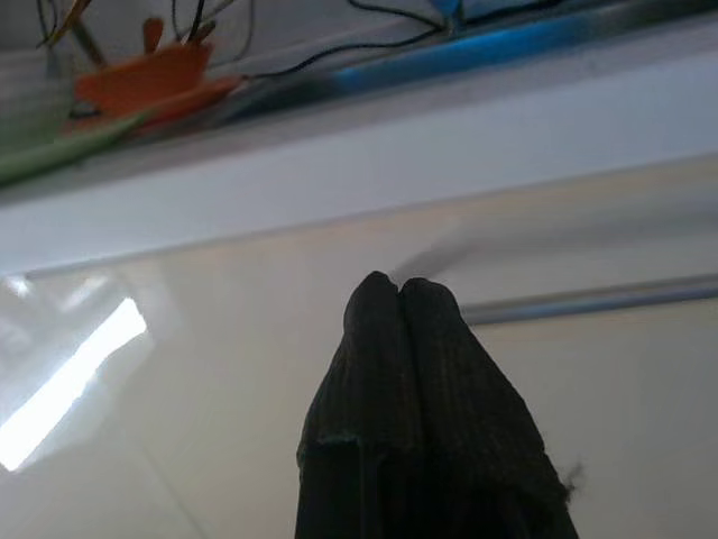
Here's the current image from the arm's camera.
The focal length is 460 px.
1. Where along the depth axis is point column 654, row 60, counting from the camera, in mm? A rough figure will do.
approx. 155 millimetres
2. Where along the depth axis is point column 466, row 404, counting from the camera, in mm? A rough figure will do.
approx. 63 millimetres
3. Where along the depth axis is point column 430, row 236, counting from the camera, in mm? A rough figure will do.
approx. 210 millimetres
